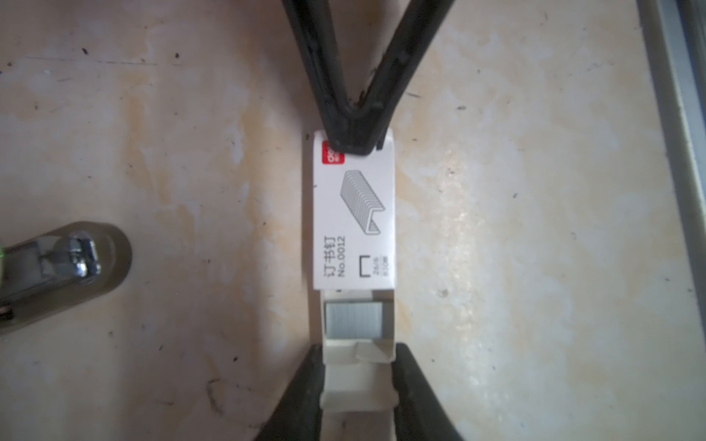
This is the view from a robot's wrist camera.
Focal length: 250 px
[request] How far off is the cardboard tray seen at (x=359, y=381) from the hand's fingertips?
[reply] 7 millimeters
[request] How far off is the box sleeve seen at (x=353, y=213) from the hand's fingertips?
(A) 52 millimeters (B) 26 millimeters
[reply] A
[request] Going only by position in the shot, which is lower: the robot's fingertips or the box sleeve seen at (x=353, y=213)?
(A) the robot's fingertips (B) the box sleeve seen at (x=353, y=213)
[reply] A
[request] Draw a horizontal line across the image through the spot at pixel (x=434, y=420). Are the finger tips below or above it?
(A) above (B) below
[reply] A
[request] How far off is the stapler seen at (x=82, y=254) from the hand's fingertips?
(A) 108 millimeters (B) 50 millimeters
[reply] A
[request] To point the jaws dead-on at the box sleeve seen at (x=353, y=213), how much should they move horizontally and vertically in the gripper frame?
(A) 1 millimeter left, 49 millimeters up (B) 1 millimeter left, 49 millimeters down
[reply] A
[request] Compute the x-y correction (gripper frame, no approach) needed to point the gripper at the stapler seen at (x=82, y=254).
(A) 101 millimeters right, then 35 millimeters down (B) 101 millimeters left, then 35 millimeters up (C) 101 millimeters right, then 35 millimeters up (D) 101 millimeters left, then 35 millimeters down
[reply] B
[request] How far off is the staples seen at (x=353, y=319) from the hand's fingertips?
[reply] 16 millimeters
